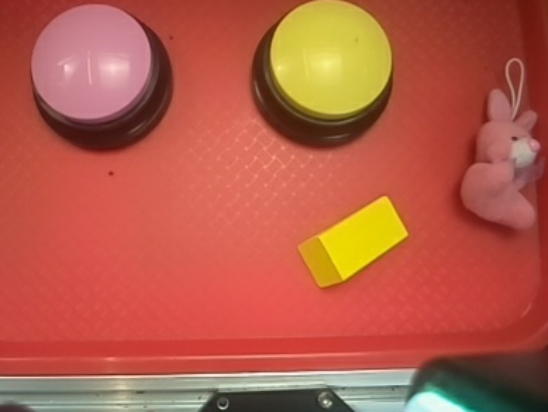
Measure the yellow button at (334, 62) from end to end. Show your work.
Real span ≈ 6.9 cm
Opposite edges: (287, 15), (372, 101)
Span in the image = √((372 − 287)² + (101 − 15)²) = 121 px
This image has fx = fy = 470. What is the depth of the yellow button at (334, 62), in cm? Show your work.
Depth = focal length × real span / span in the image = 470 × 6.9 / 121 = 26.8 cm
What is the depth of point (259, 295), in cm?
29.0
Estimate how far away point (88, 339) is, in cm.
28.7
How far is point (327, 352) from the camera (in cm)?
27.9
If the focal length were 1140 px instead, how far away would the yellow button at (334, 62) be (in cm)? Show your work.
Depth = focal length × real span / span in the image = 1140 × 6.9 / 121 = 65.0 cm
